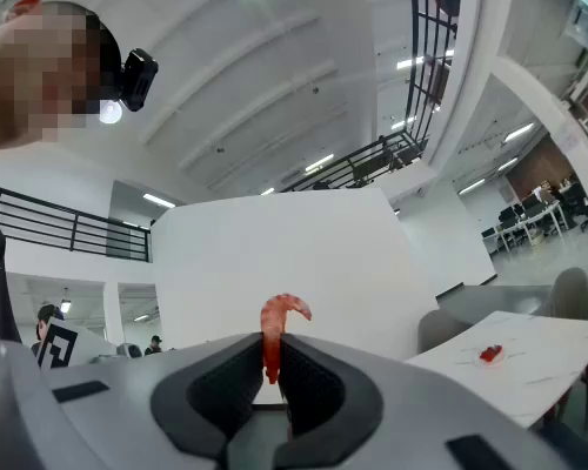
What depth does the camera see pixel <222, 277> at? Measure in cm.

226.6 centimeters

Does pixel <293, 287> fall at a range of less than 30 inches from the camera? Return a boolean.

false

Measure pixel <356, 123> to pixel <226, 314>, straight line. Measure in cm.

711.7 centimeters

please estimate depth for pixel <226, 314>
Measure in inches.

83.5 inches

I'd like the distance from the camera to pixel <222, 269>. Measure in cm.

229.1 centimeters

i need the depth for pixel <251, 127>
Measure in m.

5.065 meters

